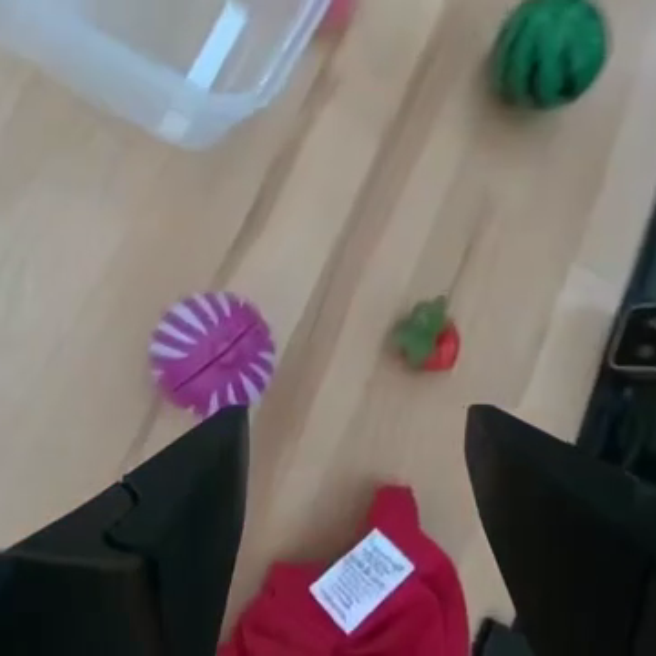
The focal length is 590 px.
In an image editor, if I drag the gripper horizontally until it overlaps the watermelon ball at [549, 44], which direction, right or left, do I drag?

Right

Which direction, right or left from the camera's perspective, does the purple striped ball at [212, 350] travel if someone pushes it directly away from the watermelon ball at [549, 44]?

Left

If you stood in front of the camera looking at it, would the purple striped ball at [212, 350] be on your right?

Yes

